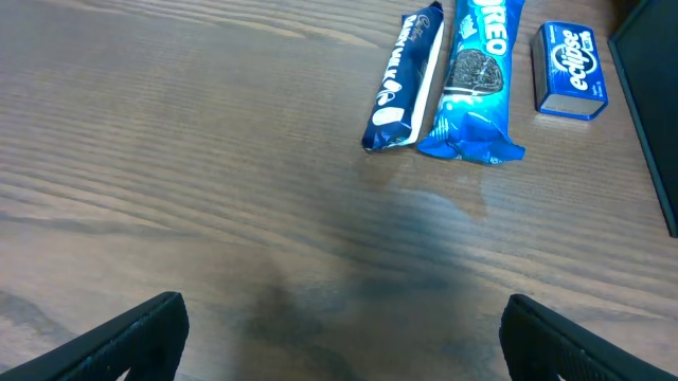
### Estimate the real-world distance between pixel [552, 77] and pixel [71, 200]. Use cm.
32.2 cm.

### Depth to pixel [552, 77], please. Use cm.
23.5 cm.

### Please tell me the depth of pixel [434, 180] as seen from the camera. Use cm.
21.7 cm.

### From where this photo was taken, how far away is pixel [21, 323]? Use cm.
17.2 cm.

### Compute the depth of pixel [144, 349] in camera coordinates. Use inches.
3.0 in.

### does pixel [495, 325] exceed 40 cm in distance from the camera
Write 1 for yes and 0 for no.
0

